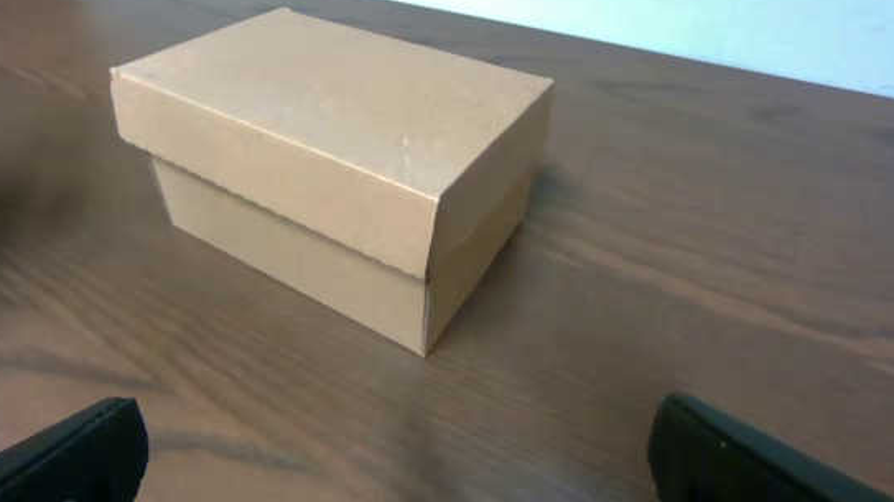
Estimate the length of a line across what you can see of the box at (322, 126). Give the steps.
Real size ≈ 15.6 cm
Endpoints: (281, 281), (349, 28)
Size in the image = sqrt((349 - 281)^2 + (281 - 28)^2) = 262 px
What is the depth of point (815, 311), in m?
0.300
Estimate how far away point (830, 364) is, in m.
0.274
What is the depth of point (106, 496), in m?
0.089
